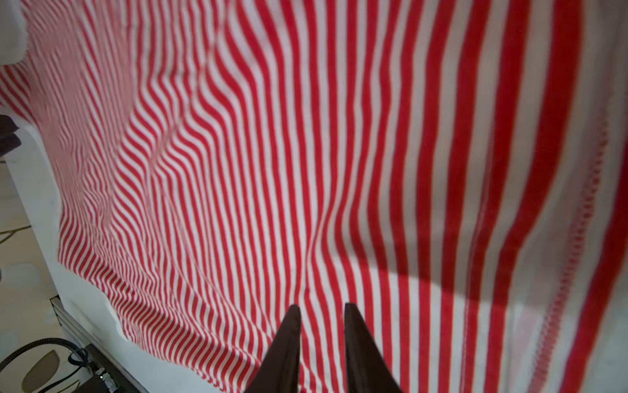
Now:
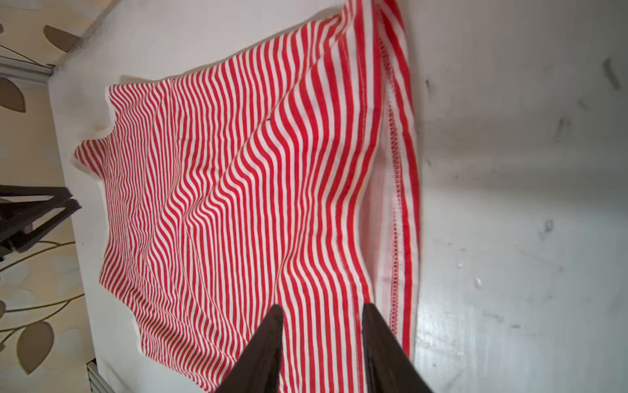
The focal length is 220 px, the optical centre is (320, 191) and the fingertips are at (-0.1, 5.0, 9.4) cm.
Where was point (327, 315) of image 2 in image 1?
[405, 296]
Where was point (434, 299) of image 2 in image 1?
out of view
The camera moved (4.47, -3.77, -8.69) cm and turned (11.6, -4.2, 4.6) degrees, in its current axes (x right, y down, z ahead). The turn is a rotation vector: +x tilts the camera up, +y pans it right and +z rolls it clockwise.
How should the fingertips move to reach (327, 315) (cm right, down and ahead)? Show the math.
Match in image 1: (405, 296)
Lens distortion: small
Without the rotation = (405, 296) rotated by (-11.6, 4.2, -4.6) degrees = (449, 353)
Shift in x = 449 - 327 = 122 px
Pixels from centre = 449 - 320 = 129 px
Depth = (focal length * move right - pixels from centre * move ahead) / shift = (220 * 4.47 - 129 * (-8.69)) / 122 = (983.4 - (-1121.01)) / 122 = 2104.41 / 122 = 17.2 cm
Right of the camera ~ 0.5 cm
Down from the camera ~ 9.1 cm
From the fingertips = (right, down, depth) - fingertips = (0.5, 9.1, 17.2) - (-0.1, 5.0, 9.4) = (0.6, 4.1, 7.8) cm
Between the fingers? no
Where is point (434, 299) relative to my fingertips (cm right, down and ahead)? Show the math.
Match in image 1: out of view, so can't triangulate
Depth ~ 14.0 cm
Right of the camera ~ 7.2 cm
Down from the camera ~ 6.4 cm
From the fingertips = (right, down, depth) - fingertips = (7.2, 6.4, 14.0) - (-0.1, 5.0, 9.4) = (7.3, 1.4, 4.6) cm
Between the fingers? no
